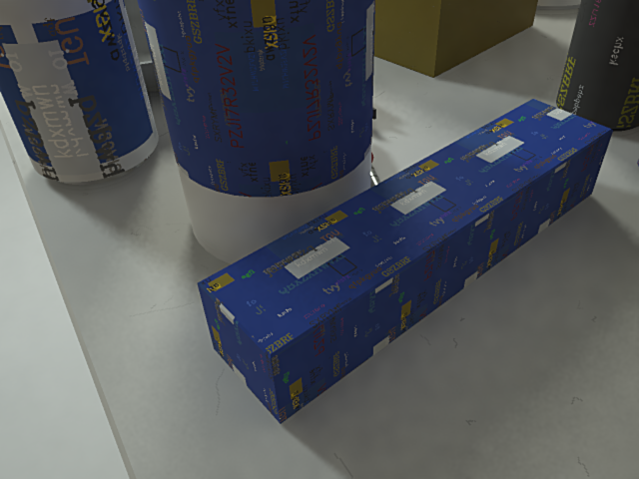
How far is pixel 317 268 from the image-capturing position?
7.71 inches

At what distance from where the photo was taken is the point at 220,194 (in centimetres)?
22.8

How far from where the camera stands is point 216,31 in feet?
0.596

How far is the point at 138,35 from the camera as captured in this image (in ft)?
1.418

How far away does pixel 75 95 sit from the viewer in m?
0.268

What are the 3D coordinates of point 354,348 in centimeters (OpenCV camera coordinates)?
(1.2, 3.8, 20.0)

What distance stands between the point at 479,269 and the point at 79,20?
20.4cm

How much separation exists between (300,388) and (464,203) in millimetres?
94

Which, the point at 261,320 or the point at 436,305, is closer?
the point at 261,320

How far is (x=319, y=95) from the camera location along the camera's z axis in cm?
20.2

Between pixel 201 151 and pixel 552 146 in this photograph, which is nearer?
pixel 201 151

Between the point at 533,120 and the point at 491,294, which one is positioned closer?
the point at 491,294

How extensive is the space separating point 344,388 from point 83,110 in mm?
182

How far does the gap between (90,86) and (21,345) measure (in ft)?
3.930

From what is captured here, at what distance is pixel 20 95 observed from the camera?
0.267 m

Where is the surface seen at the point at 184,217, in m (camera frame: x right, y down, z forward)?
(-0.066, -0.011, 0.281)

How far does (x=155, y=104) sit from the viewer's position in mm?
372
